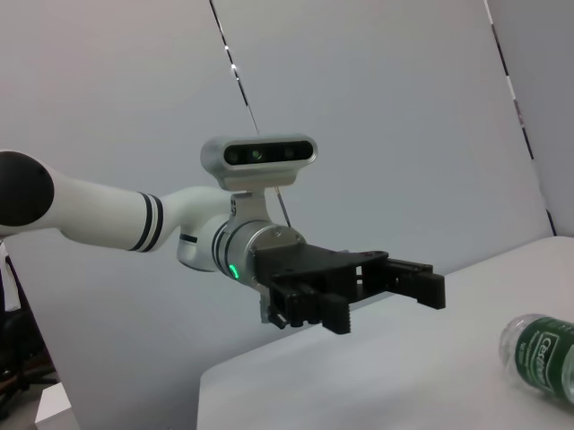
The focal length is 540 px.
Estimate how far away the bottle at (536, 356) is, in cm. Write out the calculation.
Physical size ≈ 6.1 cm
Edges: (536, 313), (536, 389)
Apparent size = 389 - 313 = 76 px
Depth = focal length × physical size / apparent size = 540 × 6.1 / 76 = 43.3 cm
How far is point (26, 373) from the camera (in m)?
3.64
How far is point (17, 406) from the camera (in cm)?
341.7
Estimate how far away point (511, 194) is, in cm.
88.4
